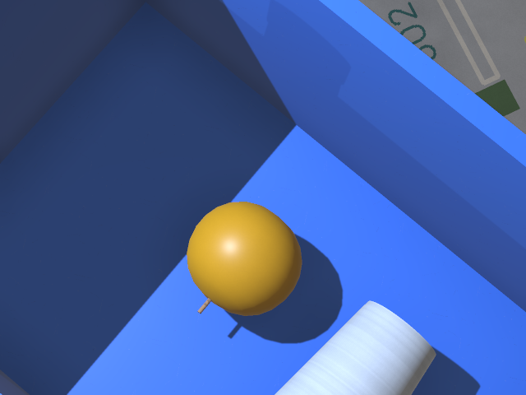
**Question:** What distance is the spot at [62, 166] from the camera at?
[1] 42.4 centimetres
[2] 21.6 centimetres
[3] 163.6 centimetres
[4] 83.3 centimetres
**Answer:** 4

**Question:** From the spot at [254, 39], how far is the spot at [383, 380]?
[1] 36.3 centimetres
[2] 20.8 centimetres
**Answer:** 2

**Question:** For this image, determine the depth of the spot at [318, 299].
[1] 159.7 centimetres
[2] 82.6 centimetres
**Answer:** 2

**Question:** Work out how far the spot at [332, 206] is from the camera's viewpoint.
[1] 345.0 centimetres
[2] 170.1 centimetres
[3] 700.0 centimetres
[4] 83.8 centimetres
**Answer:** 4

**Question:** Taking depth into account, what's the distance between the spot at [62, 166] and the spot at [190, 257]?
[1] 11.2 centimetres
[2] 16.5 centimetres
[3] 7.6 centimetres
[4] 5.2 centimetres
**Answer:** 1

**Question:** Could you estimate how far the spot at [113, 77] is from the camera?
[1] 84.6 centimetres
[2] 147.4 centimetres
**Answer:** 1

